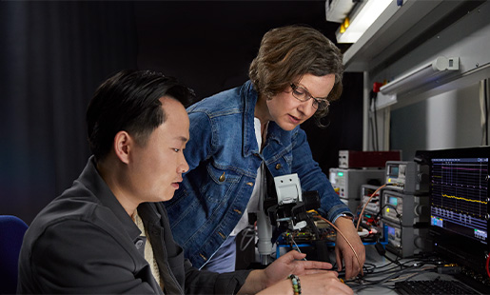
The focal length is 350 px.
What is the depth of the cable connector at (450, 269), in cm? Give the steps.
Edges: (437, 270), (460, 268)
True span: about 9.3 cm
Span in pixels = sqrt((460 - 437)^2 + (270 - 268)^2) = 23 px
Depth = focal length * true span / span in pixels = 350 * 9.3 / 23 = 141.5 cm
